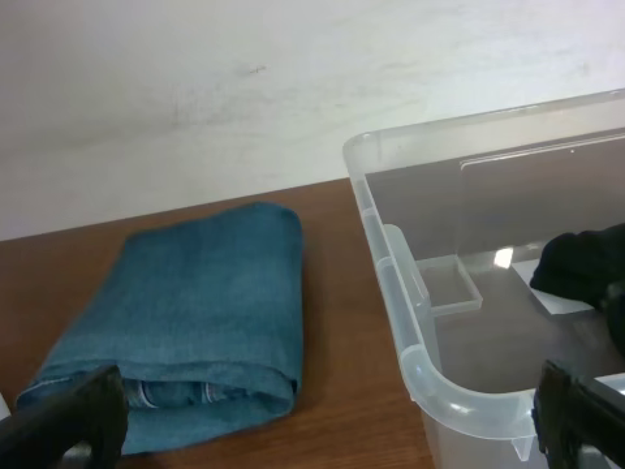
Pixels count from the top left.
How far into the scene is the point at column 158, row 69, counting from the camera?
55.3 cm
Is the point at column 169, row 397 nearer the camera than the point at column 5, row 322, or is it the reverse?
The point at column 169, row 397
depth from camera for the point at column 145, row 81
56.0 cm
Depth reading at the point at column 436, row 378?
13.6 cm
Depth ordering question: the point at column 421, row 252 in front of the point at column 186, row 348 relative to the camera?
No
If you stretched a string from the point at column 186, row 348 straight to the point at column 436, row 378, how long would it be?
20.8 cm
